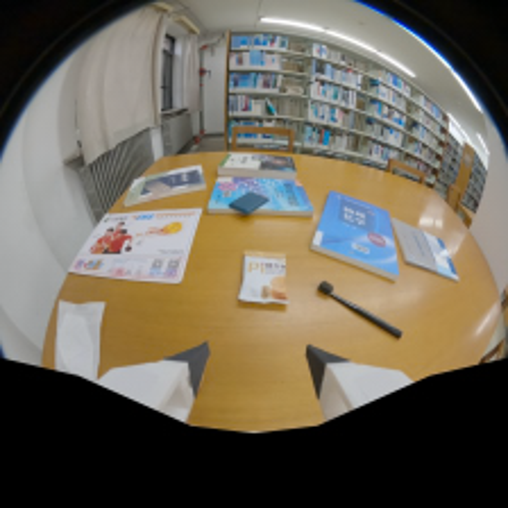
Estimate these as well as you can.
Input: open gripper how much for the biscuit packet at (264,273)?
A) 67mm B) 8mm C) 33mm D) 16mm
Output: A
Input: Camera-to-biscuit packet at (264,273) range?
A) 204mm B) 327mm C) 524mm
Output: B
